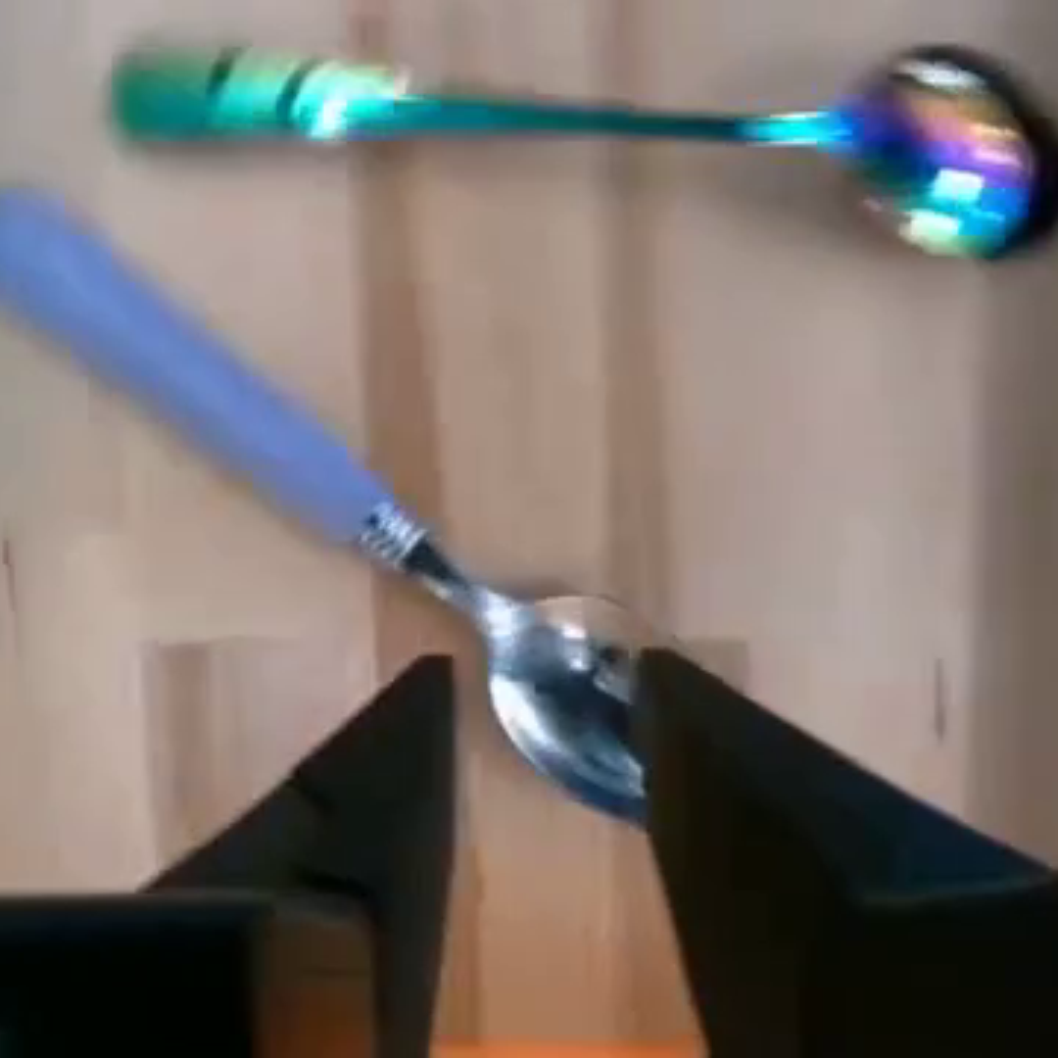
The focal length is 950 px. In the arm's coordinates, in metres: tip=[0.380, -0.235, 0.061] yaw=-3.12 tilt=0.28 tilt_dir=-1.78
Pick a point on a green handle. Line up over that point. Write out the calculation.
Green handle: pixel (589, 119)
Going straight down, the gripper lands at: (493, 597)
Error right in the image ≈ 0.015 m
Error up in the image ≈ 0.083 m
Image right, in the arm's axes = (cos(yaw), sin(yaw)) = (cos(-3.12), sin(-3.12)) = (-1.000, -0.022)
Image up, in the arm's axes = (-sin(yaw), cos(yaw)) = (0.022, -1.000)
Move = error right * image right + error up * image up = 0.015 * (-1.000, -0.022) + 0.083 * (0.022, -1.000) = (-0.013, -0.083) m
Target = tip + move = (0.380, -0.235) + (-0.013, -0.083) = (0.367, -0.318) m
Distance to move = sqrt((-0.013)^2 + (-0.083)^2) = 0.084 m
Lined up to begin with (within 0.02 m)? 0.084 >= 0.02, so no
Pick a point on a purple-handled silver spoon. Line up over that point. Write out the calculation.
Purple-handled silver spoon: pixel (221, 383)
Going straight down, the gripper lands at: (493, 597)
Error right in the image ≈ -0.048 m
Error up in the image ≈ 0.038 m
Image right, in the arm's axes = (cos(yaw), sin(yaw)) = (cos(-3.12), sin(-3.12)) = (-1.000, -0.022)
Image up, in the arm's axes = (-sin(yaw), cos(yaw)) = (0.022, -1.000)
Move = error right * image right + error up * image up = -0.048 * (-1.000, -0.022) + 0.038 * (0.022, -1.000) = (0.049, -0.037) m
Target = tip + move = (0.380, -0.235) + (0.049, -0.037) = (0.429, -0.272) m
Distance to move = sqrt(0.049^2 + (-0.037)^2) = 0.061 m
Lined up to begin with (within 0.02 m)? 0.061 >= 0.02, so no
